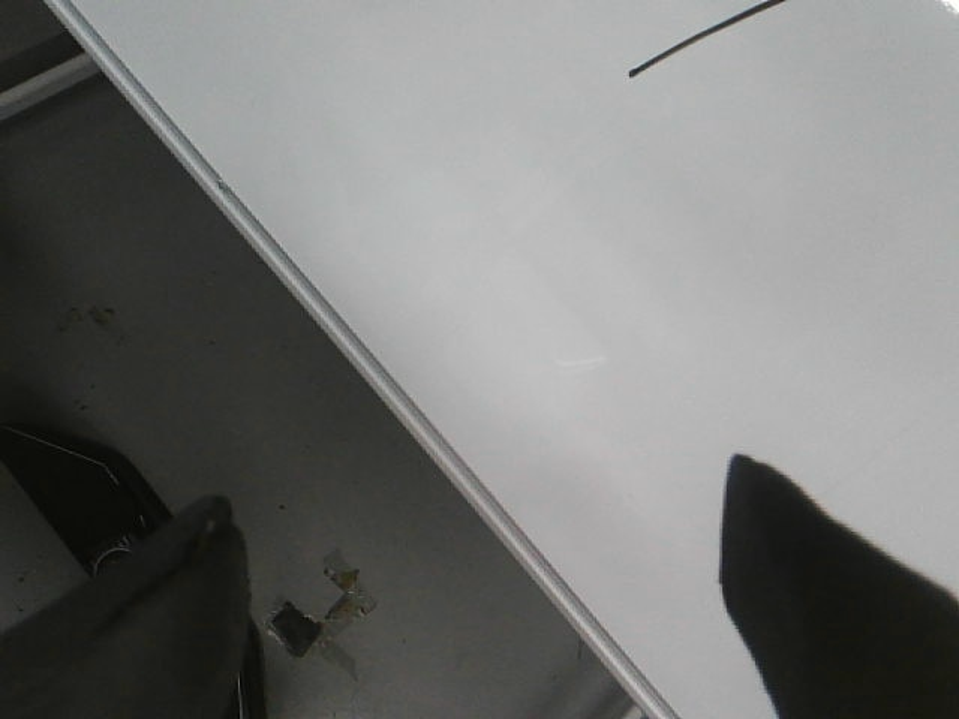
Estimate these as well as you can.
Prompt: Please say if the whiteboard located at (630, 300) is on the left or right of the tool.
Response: right

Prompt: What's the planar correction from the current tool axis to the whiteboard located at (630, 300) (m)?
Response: right: 0.072 meters, down: 0.032 meters

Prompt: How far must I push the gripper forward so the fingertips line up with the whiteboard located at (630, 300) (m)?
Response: approx. 0.233 meters

